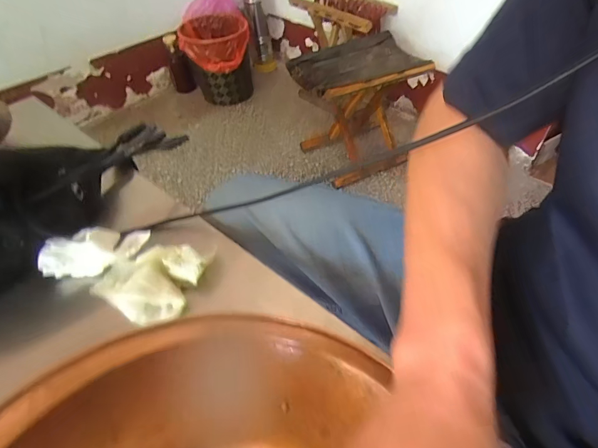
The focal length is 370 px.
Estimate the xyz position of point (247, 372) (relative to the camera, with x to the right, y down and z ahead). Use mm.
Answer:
(-37, 107, 274)

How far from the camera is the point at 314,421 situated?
270mm

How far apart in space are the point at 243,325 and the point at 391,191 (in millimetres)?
885

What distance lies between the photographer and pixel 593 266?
0.23 m

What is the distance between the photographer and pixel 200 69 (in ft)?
4.46

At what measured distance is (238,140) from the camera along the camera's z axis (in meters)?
1.28

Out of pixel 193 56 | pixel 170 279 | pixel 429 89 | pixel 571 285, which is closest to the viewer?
pixel 571 285

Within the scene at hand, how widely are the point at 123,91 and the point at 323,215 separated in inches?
53.39

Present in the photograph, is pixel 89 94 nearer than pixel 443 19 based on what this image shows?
No

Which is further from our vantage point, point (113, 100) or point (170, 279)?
point (113, 100)

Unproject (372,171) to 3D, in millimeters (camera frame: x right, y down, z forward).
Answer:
(225, -161, 1124)

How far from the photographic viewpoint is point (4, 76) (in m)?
1.40

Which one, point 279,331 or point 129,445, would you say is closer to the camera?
point 129,445

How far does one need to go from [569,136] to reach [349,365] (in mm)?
218

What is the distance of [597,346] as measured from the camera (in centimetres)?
22.9

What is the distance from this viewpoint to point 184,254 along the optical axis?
352 mm

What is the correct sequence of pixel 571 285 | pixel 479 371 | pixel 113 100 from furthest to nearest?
1. pixel 113 100
2. pixel 571 285
3. pixel 479 371

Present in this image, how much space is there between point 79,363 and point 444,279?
8.86 inches

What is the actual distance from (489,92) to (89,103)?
1.52 metres

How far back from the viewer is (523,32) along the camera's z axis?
24.4 cm

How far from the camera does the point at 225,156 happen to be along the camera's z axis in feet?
4.08

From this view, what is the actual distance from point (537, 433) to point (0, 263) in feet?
1.58

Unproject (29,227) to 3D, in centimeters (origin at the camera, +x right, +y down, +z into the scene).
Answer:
(-24.2, 0.3, 36.1)
